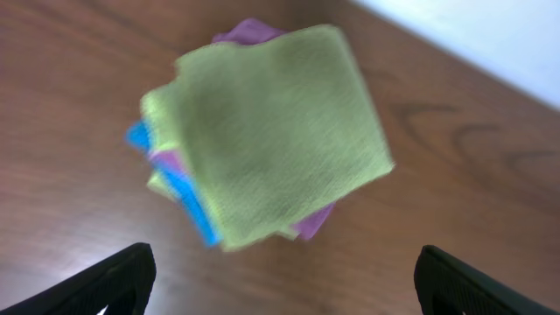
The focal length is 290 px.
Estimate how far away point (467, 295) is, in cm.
6.7
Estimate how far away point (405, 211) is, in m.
0.353
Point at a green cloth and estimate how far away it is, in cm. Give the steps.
Pixel: (263, 114)
Edge pixels: (226, 43), (304, 217)
Span in the image = √((304 - 226)² + (217 - 43)²) = 191 px
Actual span ≈ 13.6 cm
Depth = focal length · actual span / span in the image = 290 · 13.6 / 191 = 20.6 cm
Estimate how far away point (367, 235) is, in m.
0.336
